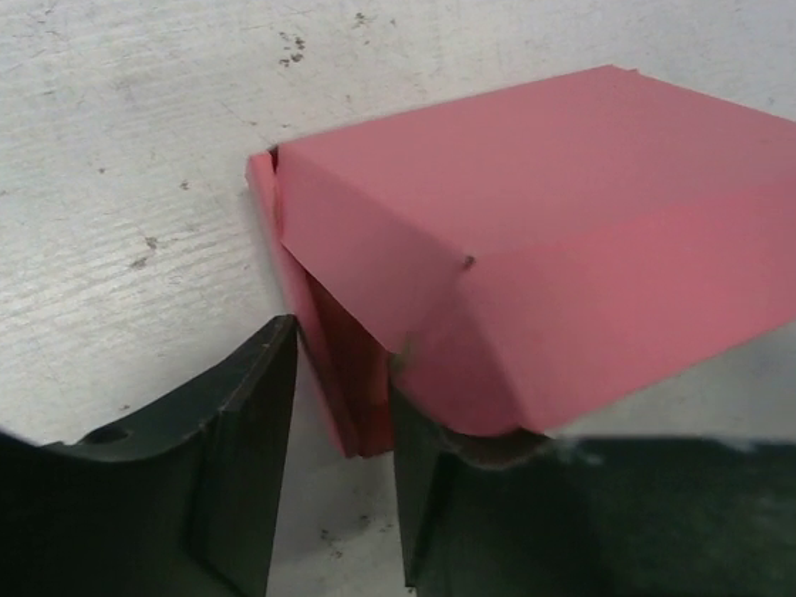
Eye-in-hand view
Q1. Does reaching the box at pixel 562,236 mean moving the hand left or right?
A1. Hmm, right.

